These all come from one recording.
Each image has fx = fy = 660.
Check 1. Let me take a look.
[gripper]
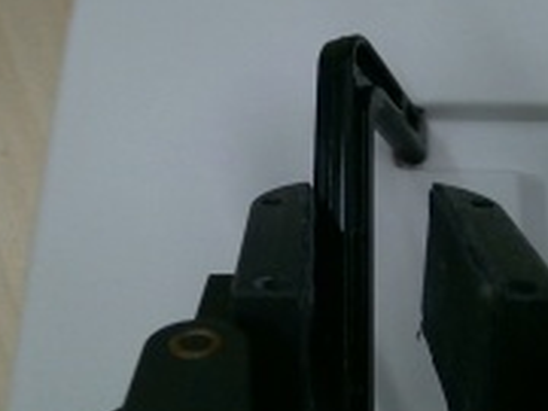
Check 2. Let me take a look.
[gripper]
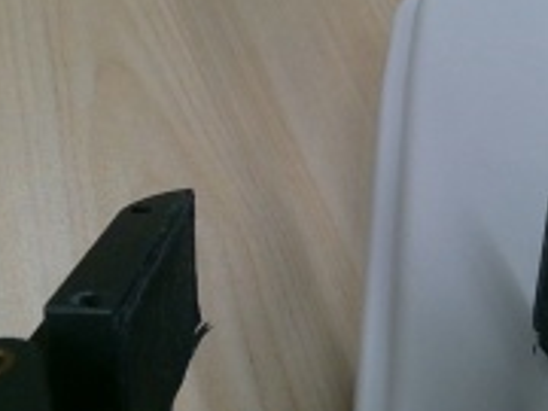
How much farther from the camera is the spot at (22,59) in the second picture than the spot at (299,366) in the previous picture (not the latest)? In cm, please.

10.5 centimetres

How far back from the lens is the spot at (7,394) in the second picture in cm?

approximately 6.2 centimetres

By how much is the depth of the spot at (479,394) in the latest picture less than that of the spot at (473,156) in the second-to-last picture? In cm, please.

6.2 centimetres

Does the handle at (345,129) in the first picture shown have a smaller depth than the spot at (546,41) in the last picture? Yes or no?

yes

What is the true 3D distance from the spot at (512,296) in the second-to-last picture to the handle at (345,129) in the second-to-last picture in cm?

approximately 3.6 centimetres

